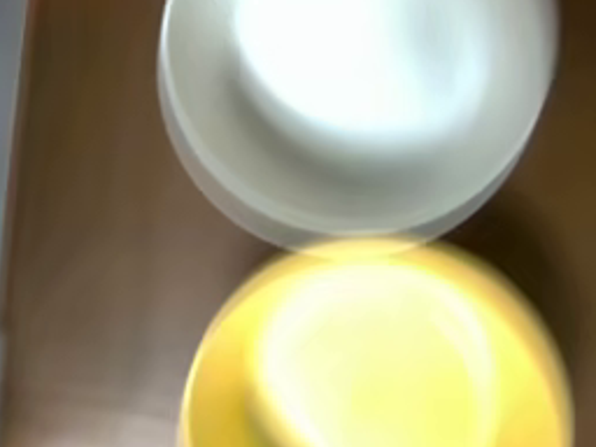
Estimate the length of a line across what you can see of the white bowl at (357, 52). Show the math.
Physical size ≈ 12.0 cm
Edge pixels: (161, 44), (555, 44)
Size in pixels = 555 − 161 = 394 px
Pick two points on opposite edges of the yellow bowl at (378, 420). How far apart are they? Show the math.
Physical size ≈ 12.4 cm
Edge pixels: (180, 428), (571, 428)
Size in pixels = 571 − 180 = 391 px
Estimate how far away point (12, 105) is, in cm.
28.8
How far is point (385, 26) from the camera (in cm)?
27.0
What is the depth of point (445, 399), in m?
0.28
